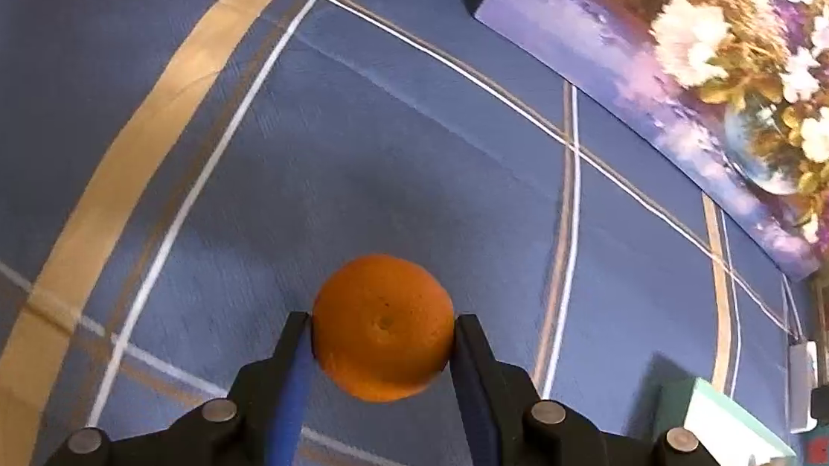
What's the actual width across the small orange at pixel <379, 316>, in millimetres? 34 mm
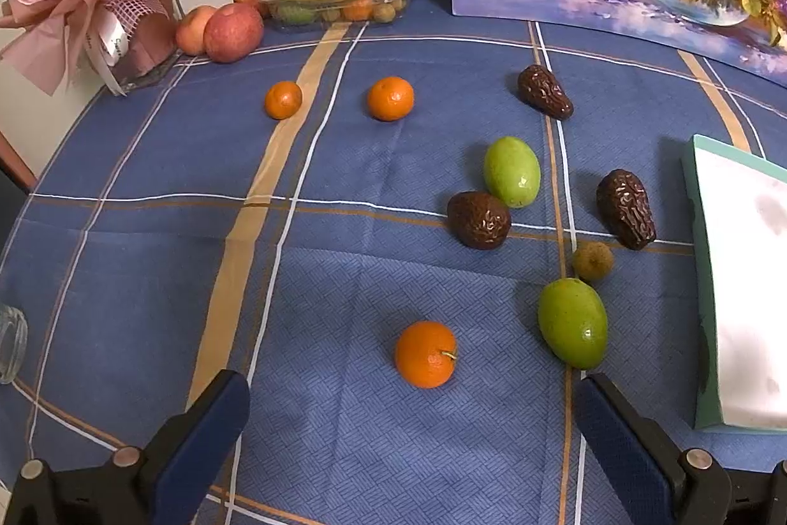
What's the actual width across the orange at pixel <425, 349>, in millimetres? 31 mm
